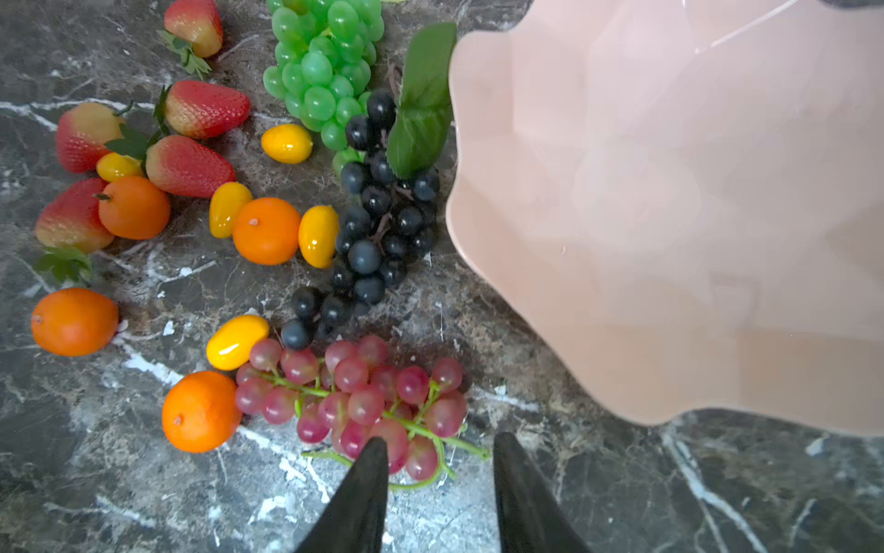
- If a hook dragged the fake fruits near [267, 229] horizontally until it reached the nearer side edge of the picture, would it move left or right?
- left
- If your eyes travel down the frame, which of the fake fruits near [267, 229] or the red grapes near [353, 392] is the final one they meet?
- the red grapes
- Hit the fake fruits near [267, 229] from its left side, as seen in the image: would it move toward the picture's middle?
- yes
